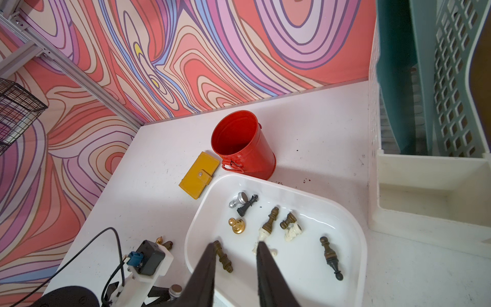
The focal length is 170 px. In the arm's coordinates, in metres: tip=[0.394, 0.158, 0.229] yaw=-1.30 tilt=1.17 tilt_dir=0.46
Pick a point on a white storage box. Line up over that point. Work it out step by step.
White storage box: at (356, 226)
Going straight down, the gripper lands at: (299, 281)
Error right in the picture ≈ 0.086 m
Error up in the picture ≈ 0.045 m
Picture right, in the arm's axes = (cos(yaw), sin(yaw)) = (cos(-1.30), sin(-1.30)) = (0.267, -0.964)
Picture up, in the arm's axes = (-sin(yaw), cos(yaw)) = (0.964, 0.267)
Move = error right · picture right + error up · picture up = 0.086 · (0.267, -0.964) + 0.045 · (0.964, 0.267) = (0.066, -0.071) m
Goal = tip + move = (0.394, 0.158) + (0.066, -0.071) = (0.460, 0.087) m
Distance to move = √(0.066² + (-0.071)²) = 0.097 m
Lined up before moving (within 0.02 m)? 0.097 ≥ 0.02, so no
